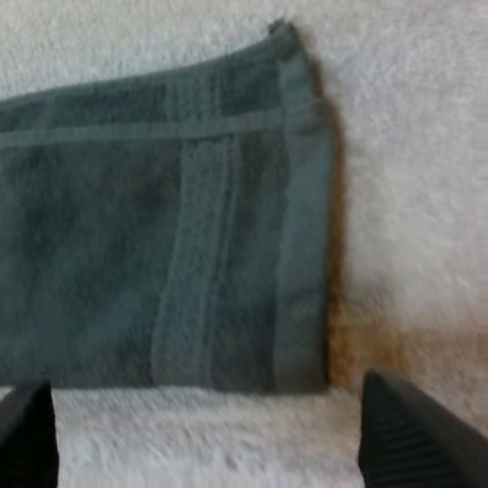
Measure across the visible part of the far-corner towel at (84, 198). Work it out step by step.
Real size ≈ 14.9 cm
Edge pixels: (80, 386), (88, 84)
Apparent size = √((88 − 80)² + (386 − 84)²) = 302 px
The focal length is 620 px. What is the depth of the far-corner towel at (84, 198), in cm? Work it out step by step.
Depth = focal length × real size / apparent size = 620 × 14.9 / 302 = 30.6 cm
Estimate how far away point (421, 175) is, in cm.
23.3
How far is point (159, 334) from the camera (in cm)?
26.6
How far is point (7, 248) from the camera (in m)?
0.303
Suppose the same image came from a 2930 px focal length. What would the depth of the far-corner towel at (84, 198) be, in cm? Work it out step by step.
Depth = focal length × real size / apparent size = 2930 × 14.9 / 302 = 144.6 cm
